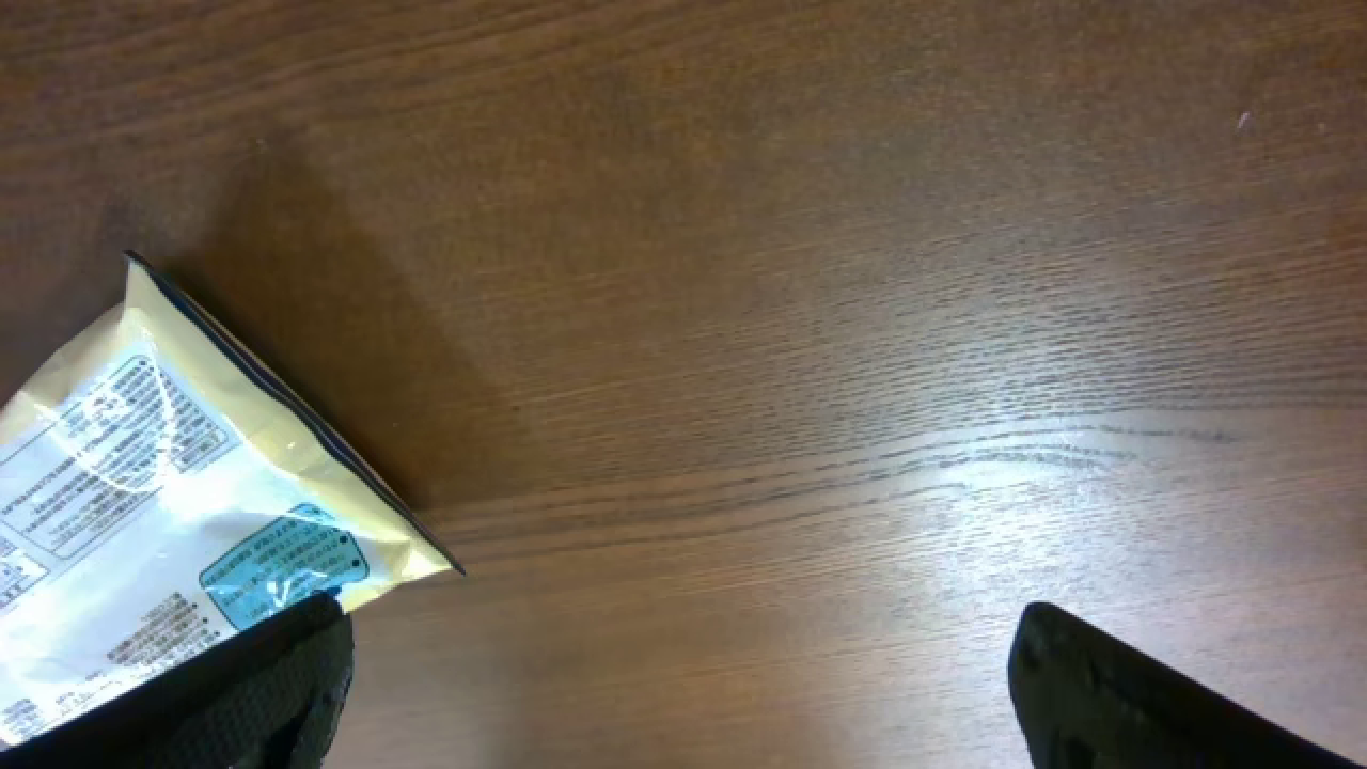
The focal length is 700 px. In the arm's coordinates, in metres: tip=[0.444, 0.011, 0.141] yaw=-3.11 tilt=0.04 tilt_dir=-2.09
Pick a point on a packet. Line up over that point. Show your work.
Packet: pixel (197, 509)
Spot straight below the gripper: (670, 318)
Error right in the picture ≈ -0.157 m
Error up in the picture ≈ -0.058 m
Picture right, in the arm's axes = (cos(yaw), sin(yaw)) = (cos(-3.11), sin(-3.11)) = (-1.000, -0.032)
Picture up, in the arm's axes = (-sin(yaw), cos(yaw)) = (0.032, -1.000)
Move = error right × picture right + error up × picture up = -0.157 × (-1.000, -0.032) + (-0.058) × (0.032, -1.000) = (0.155, 0.063) m
New position = tip + move = (0.444, 0.011) + (0.155, 0.063) = (0.599, 0.074) m
Length of the move = √(0.155² + 0.063²) = 0.167 m
Lined up already (within 0.02 m)? 0.167 ≥ 0.02, so no
